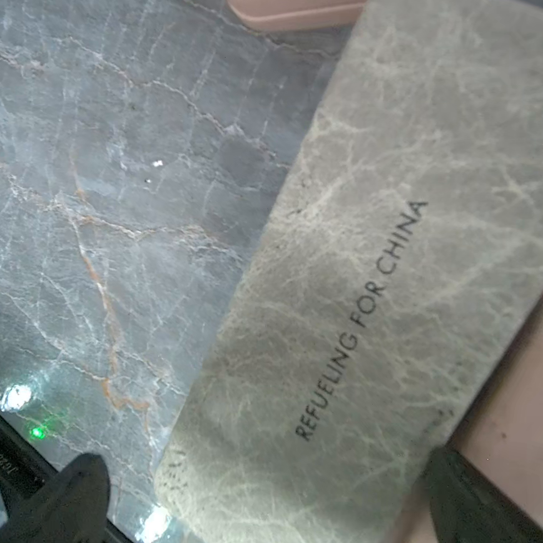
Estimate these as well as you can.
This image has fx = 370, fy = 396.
- gripper approach distance the grey-beige marbled case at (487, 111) (cm): 3
- sideways alignment to the grey-beige marbled case (cm; positive means right): 5
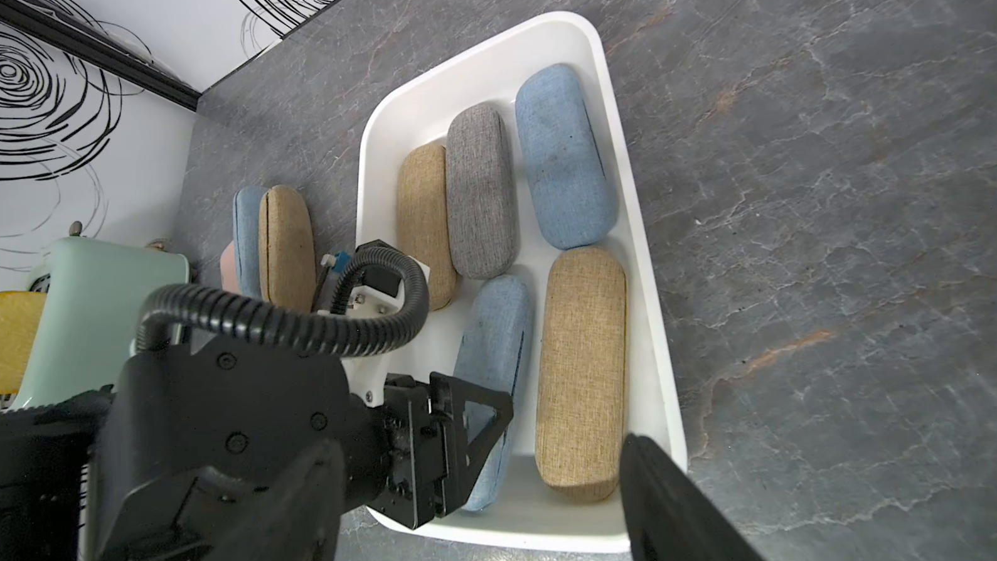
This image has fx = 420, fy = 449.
- gripper approach distance the white tub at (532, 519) (cm): 10
- sideways alignment to the blue fabric oblong case at (574, 197) (cm; positive means right): 7
